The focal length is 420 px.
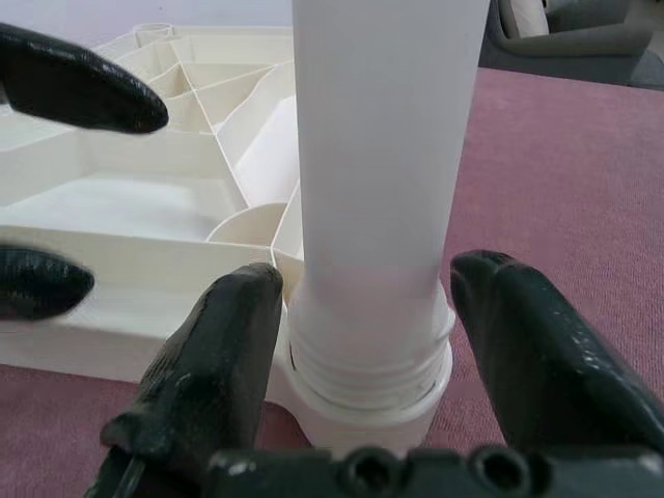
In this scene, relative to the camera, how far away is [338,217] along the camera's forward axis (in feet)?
0.29

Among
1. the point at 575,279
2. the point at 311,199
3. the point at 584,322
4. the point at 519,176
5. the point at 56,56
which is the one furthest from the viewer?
the point at 519,176

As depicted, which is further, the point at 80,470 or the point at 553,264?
the point at 553,264

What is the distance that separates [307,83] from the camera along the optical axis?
81 mm

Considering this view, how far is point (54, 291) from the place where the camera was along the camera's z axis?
0.13 metres

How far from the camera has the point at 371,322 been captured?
0.328 ft

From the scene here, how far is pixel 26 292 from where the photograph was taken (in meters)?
0.12

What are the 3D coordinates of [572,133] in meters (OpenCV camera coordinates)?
(0.242, -0.111, 0.427)

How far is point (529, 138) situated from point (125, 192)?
36.3cm

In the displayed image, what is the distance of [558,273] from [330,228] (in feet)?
0.66

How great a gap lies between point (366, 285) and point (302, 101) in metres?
0.04

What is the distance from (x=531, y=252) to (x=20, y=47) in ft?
0.87

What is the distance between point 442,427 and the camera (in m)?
0.16

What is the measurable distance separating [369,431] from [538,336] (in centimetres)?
6.4

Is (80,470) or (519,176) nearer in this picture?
(80,470)

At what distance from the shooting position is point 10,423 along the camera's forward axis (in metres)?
0.16

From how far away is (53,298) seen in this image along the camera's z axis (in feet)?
0.43

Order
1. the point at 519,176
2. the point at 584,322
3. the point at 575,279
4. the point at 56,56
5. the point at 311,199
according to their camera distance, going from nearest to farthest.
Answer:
the point at 584,322
the point at 311,199
the point at 56,56
the point at 575,279
the point at 519,176

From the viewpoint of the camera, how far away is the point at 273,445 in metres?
0.15

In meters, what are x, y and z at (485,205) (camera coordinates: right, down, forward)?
(0.108, -0.026, 0.303)

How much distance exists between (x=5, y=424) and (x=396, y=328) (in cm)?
15.9

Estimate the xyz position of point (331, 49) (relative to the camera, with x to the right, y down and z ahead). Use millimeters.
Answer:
(-1, -34, 74)

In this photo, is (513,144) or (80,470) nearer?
(80,470)
